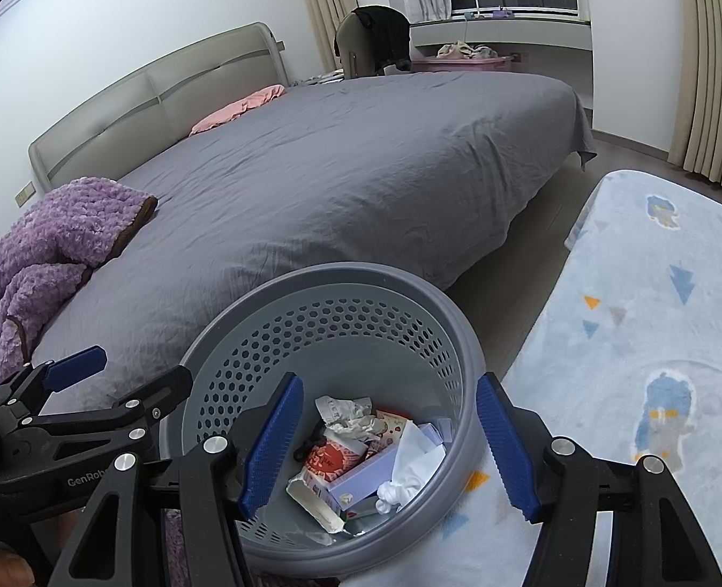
Question: The point at (238, 151) — depth in mm? A rough figure will do. Answer in a sentence.
Answer: The depth is 798 mm.

Question: Estimate the true distance between the point at (238, 151) and the point at (615, 437). Answer in mm. A rough figure will do. Answer in a sentence.
Answer: The distance is about 949 mm.

Question: Verify: the point at (424, 534) has smaller depth from the camera than the point at (351, 81). (yes/no)
Answer: Yes.

Question: Depth estimate for the point at (542, 469), please. Answer in mm. A rough figure will do. Tell me briefly.
Answer: Around 62 mm.

